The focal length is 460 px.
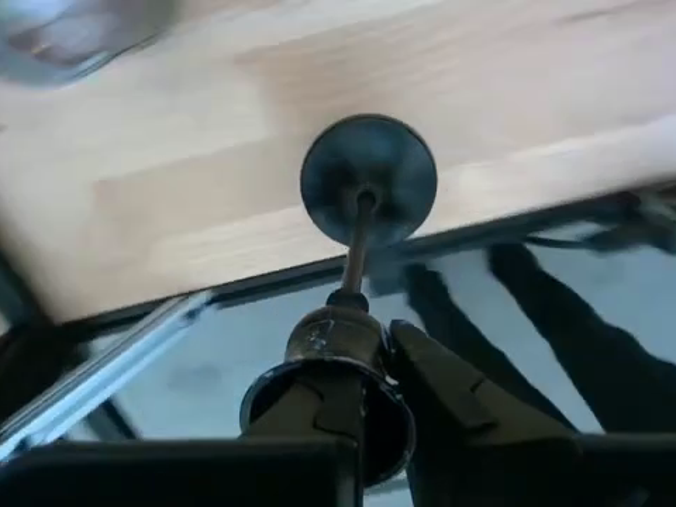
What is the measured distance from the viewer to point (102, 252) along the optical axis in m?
0.296

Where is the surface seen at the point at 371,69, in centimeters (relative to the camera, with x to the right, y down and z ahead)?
(1.8, -10.3, 25.6)

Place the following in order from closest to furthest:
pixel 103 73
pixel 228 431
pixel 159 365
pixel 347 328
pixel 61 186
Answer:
pixel 347 328 → pixel 103 73 → pixel 61 186 → pixel 159 365 → pixel 228 431

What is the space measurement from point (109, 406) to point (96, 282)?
123 mm

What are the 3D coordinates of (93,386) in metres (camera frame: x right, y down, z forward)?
(-0.160, 0.087, 0.292)

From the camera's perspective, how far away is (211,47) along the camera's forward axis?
0.789 ft

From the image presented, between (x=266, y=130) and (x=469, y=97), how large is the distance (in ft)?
0.396

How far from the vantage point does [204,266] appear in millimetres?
311

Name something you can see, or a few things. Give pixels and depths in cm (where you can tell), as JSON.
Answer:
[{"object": "matte-black candle stick holder", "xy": [358, 224]}, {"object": "glass jar", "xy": [41, 28]}, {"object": "small cup", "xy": [327, 338], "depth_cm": 8.5}]

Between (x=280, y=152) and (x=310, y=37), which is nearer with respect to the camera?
(x=310, y=37)

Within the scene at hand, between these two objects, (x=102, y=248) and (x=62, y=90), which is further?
(x=102, y=248)

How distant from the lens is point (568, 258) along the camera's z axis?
332 millimetres

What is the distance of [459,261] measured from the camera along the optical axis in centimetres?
32.9

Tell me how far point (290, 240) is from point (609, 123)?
21.5cm

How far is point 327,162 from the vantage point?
0.700ft

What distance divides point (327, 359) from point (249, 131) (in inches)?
8.40

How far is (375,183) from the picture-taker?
21.4cm

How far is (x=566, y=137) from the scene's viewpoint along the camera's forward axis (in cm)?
29.0
